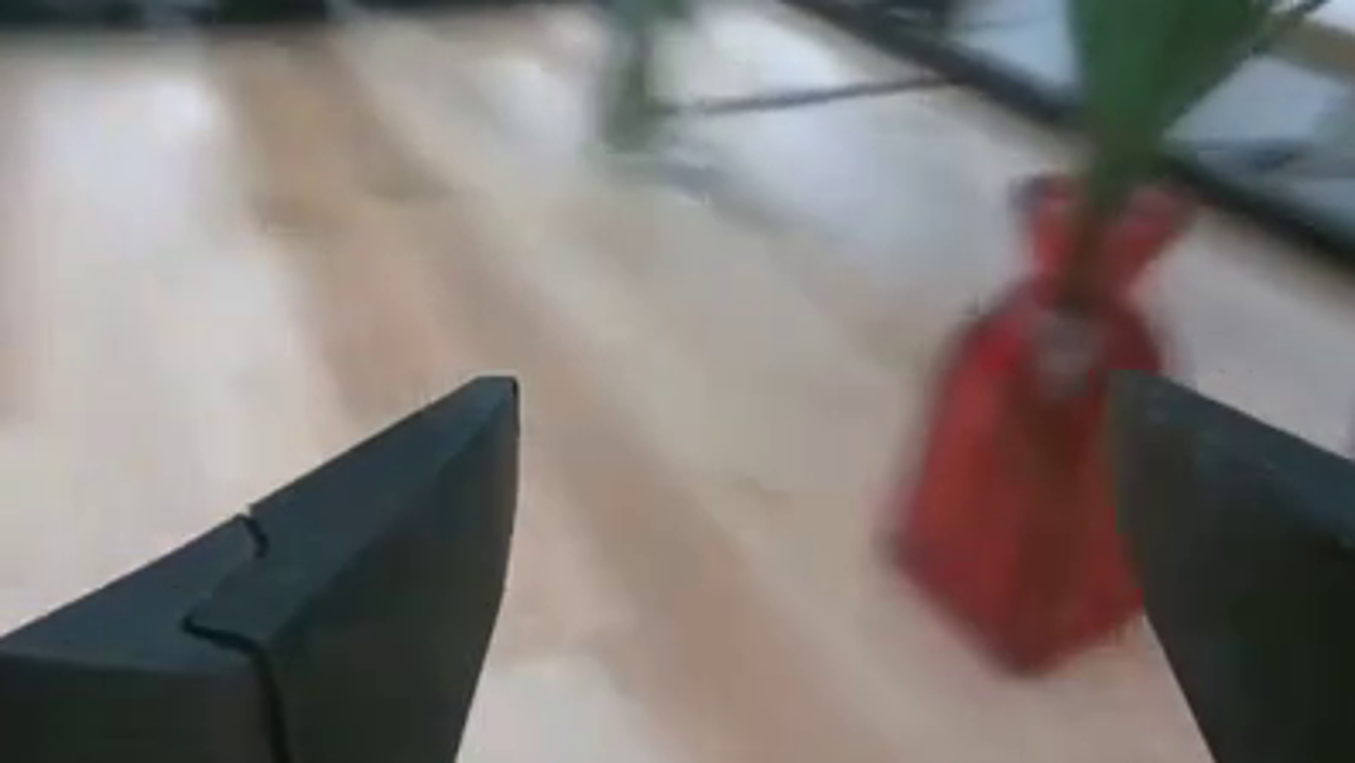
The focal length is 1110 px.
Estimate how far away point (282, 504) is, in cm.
7.6
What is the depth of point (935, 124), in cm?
60.7
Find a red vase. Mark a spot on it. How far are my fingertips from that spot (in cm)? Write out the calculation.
Where the fingertips would meet: at (817, 413), depth ≈ 10.9 cm
Red vase: at (1004, 528), depth ≈ 26.1 cm
Ahead = object depth − fingertip depth = 26.1 − 10.9 = 15.2 cm
Right of the fingertips ≈ 5.9 cm
Down from the fingertips ≈ 5.3 cm
Distance = √(ahead² + right² + down²) = √(15.2² + 5.9² + 5.3²) = 17.1 cm
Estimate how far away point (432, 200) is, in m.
0.479
